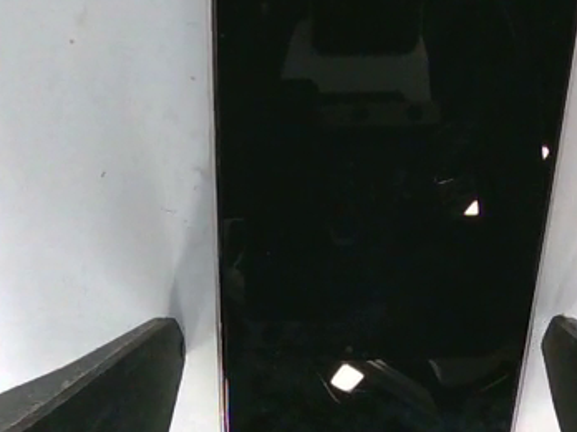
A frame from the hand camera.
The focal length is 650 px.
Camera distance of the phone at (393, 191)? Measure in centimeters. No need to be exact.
14 centimeters
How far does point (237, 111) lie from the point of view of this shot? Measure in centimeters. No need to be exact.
14 centimeters
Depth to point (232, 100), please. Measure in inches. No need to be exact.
5 inches
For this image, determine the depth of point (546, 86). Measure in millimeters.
129 millimeters
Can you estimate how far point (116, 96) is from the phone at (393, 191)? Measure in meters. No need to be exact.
0.06 meters
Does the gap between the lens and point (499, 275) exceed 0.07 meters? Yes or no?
yes
